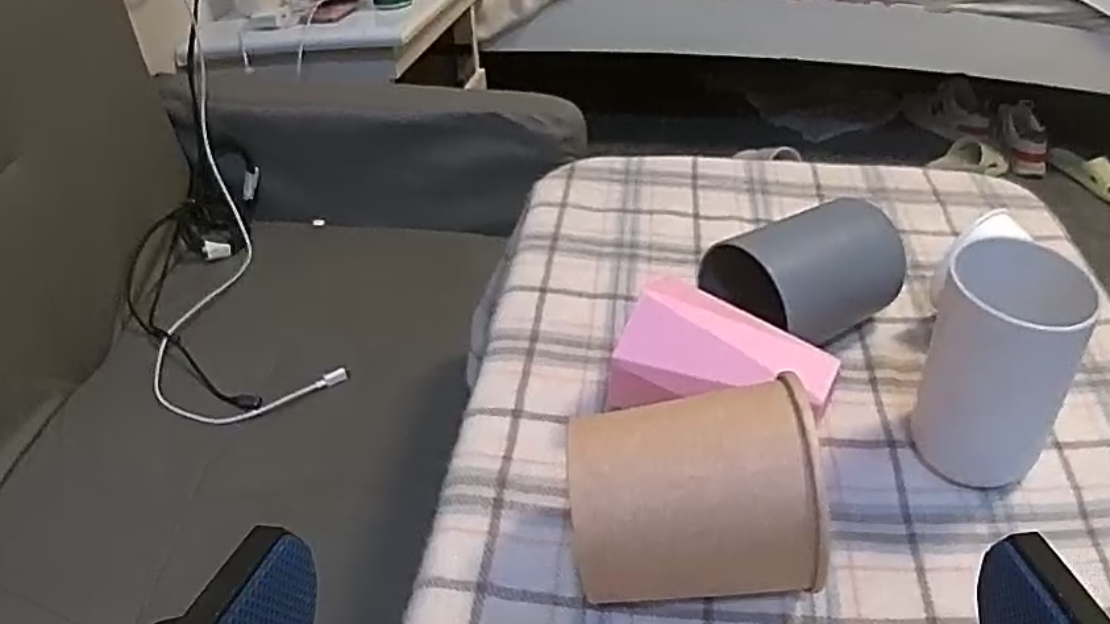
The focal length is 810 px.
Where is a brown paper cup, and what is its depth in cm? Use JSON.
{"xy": [691, 495], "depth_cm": 27.4}
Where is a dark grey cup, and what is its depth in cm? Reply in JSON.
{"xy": [823, 269], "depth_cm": 41.0}
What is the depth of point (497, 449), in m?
0.384
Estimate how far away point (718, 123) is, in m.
1.863
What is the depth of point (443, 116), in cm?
88.0
